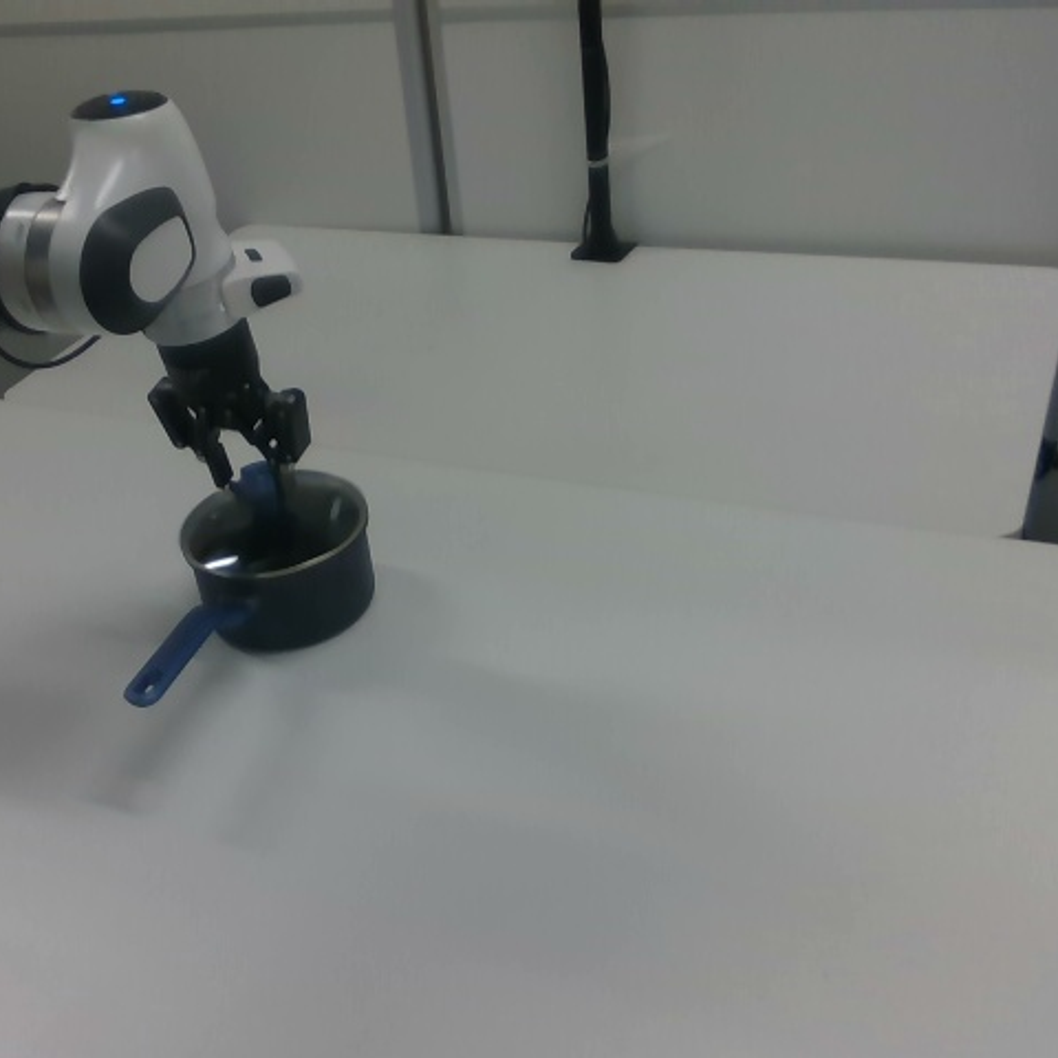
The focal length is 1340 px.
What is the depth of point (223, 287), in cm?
100.9
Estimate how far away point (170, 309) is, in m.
1.00
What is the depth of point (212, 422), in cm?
112.0
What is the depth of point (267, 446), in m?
1.11
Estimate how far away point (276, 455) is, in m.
1.11
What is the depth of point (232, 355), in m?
1.05
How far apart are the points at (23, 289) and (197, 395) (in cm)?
19.1
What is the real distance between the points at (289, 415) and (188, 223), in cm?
18.1
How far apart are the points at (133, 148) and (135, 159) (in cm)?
0.7
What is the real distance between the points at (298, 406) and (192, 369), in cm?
9.3
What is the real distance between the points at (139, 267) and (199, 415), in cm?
22.1
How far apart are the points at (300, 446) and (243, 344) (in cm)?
10.2
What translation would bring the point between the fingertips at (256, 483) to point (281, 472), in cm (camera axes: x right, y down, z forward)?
2.5, -0.8, -3.7
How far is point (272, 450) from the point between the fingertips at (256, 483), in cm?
6.6
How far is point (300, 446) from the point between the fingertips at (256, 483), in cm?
8.0
